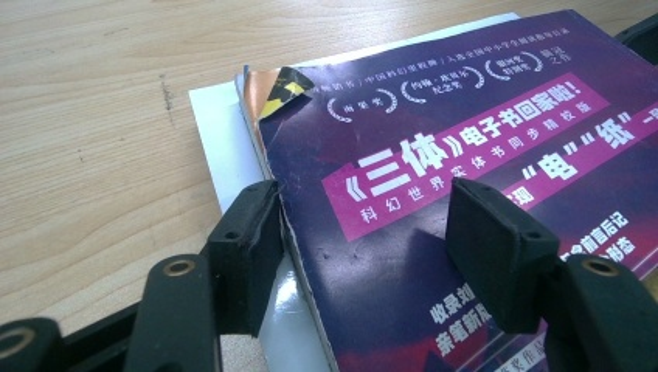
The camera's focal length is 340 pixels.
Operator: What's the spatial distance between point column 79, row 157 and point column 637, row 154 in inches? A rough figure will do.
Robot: 9 in
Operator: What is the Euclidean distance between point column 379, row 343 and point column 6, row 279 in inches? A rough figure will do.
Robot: 5 in
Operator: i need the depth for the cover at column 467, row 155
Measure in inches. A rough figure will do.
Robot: 4 in
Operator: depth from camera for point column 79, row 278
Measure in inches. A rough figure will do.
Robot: 5 in
